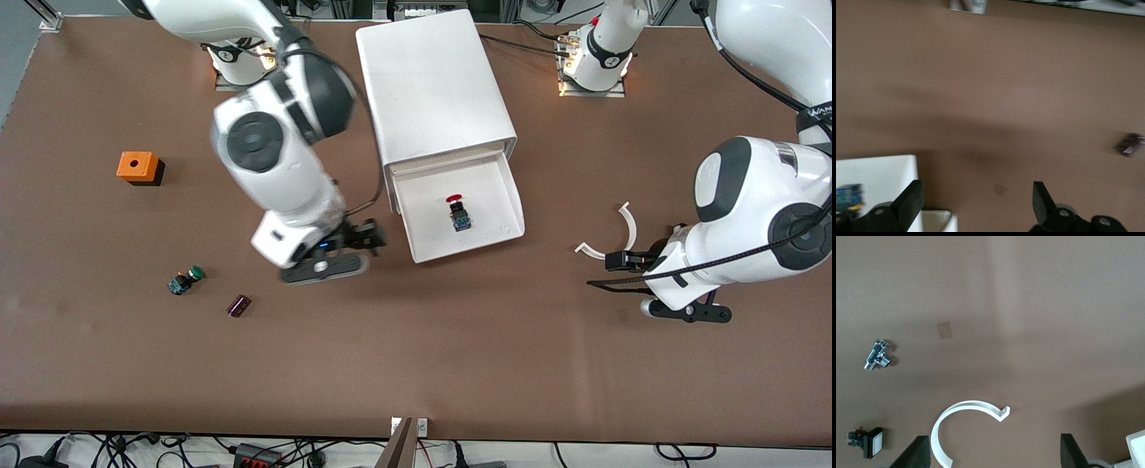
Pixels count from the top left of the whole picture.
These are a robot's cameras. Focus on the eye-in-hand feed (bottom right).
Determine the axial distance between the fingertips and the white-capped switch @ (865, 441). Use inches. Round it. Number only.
10
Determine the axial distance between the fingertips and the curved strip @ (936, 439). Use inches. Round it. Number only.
11
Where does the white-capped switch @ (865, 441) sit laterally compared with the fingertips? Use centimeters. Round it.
left: 27
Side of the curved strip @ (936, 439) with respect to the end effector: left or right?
left
